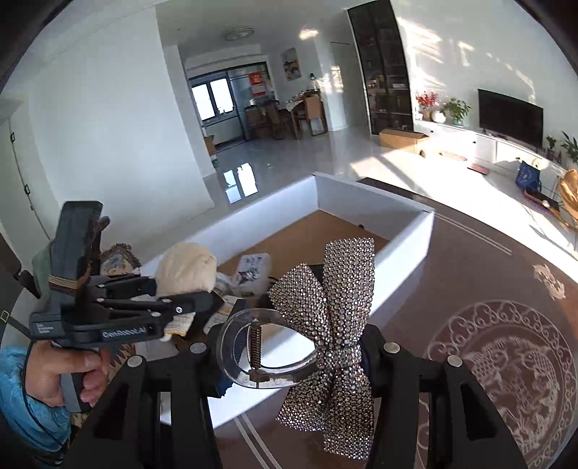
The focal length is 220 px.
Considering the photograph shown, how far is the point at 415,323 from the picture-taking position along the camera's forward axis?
27.9cm

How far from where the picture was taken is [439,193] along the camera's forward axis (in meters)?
1.55

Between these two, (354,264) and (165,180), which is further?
(165,180)

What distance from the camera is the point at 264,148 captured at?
4.03 meters

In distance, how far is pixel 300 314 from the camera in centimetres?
8.8

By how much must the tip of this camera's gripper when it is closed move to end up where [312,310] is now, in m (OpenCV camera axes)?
(0.007, -0.011, -0.042)

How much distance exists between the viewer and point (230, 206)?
223.3 cm

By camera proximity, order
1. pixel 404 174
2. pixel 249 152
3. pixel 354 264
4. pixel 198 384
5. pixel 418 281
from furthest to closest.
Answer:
pixel 249 152
pixel 404 174
pixel 418 281
pixel 354 264
pixel 198 384

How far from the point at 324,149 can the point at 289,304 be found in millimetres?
3391

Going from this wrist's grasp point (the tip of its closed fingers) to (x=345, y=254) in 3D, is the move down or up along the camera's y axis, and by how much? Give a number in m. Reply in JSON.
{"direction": "up", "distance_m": 0.033}

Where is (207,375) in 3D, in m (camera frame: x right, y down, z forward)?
(-0.034, 0.051, 0.074)

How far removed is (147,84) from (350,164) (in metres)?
2.32

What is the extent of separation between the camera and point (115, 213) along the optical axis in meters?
1.59

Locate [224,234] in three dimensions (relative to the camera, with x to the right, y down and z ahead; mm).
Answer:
(-149, -28, 471)

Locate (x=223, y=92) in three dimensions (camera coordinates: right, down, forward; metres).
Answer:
(-1.639, -3.666, 4.162)

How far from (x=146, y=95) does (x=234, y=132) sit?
3808 millimetres

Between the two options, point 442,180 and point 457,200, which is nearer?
point 457,200

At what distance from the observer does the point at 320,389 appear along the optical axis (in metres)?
0.08

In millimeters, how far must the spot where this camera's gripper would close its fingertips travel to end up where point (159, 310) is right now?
101

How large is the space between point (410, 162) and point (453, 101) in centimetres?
115.4

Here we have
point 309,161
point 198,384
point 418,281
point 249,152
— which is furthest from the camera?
point 249,152

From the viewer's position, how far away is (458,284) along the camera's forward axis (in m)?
0.30

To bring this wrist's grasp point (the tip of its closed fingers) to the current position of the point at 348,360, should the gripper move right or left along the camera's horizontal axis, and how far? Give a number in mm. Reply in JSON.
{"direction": "right", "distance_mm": 20}

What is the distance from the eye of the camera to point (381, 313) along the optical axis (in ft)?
1.02

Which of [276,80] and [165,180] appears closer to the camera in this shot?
[165,180]

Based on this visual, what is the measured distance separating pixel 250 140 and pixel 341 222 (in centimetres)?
537.5

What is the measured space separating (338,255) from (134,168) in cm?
215.7
